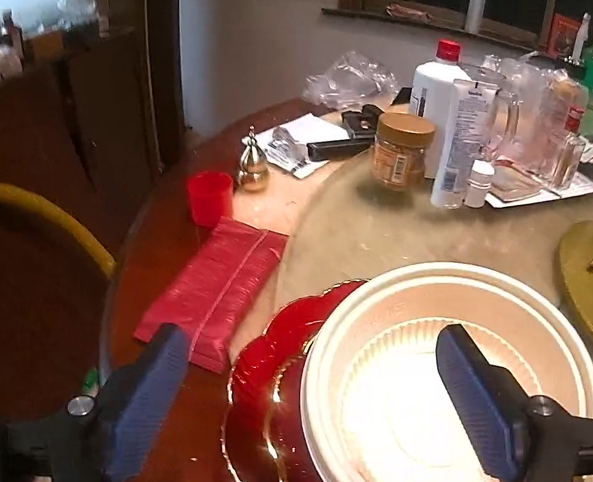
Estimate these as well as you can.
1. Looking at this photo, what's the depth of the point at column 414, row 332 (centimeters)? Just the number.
20
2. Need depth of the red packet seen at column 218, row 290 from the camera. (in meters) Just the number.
0.33
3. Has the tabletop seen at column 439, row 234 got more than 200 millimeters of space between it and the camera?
yep
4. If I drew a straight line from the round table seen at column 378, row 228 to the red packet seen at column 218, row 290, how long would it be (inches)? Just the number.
8
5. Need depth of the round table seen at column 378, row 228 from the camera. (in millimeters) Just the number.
430
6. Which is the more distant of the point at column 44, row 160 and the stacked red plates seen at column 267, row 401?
point at column 44, row 160
